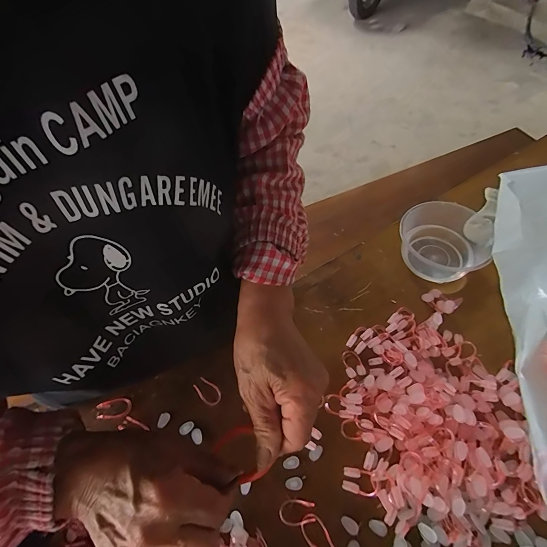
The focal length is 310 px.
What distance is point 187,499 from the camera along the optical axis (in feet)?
0.693

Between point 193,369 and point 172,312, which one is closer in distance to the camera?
point 172,312

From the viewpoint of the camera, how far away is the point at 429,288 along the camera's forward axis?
44.2cm

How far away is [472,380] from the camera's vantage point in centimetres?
35.6

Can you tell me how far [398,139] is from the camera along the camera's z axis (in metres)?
1.576

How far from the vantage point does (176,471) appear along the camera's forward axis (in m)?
0.223

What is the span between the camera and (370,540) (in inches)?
11.84

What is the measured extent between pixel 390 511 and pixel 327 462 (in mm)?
69

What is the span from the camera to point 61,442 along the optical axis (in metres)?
0.224

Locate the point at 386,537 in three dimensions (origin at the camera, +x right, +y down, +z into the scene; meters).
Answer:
(0.108, 0.252, 0.301)

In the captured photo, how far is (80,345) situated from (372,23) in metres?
2.810

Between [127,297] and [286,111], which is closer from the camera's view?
[127,297]

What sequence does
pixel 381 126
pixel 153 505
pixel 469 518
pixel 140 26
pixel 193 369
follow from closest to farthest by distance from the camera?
pixel 153 505 < pixel 140 26 < pixel 469 518 < pixel 193 369 < pixel 381 126

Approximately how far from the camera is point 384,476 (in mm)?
316

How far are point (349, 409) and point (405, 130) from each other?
164.4cm

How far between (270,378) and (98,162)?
176mm

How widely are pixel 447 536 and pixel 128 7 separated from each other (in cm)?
51.6

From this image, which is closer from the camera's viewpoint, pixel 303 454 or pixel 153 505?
pixel 153 505

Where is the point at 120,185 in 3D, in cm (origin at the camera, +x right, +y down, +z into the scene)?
(-7.5, -4.3, 15.5)

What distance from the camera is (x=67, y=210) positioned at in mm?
151

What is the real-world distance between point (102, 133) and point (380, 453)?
0.370 m

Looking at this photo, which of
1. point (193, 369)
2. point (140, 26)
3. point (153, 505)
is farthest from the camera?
point (193, 369)

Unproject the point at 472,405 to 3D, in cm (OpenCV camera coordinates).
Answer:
(21.5, 14.3, 34.1)
